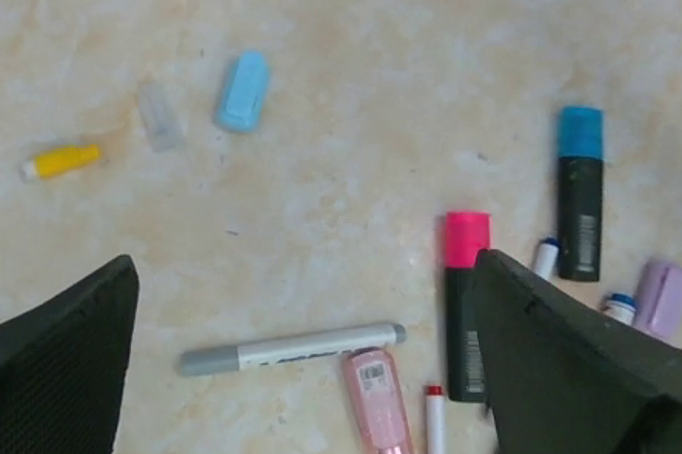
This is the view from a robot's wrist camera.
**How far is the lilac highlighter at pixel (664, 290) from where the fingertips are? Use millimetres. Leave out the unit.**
313

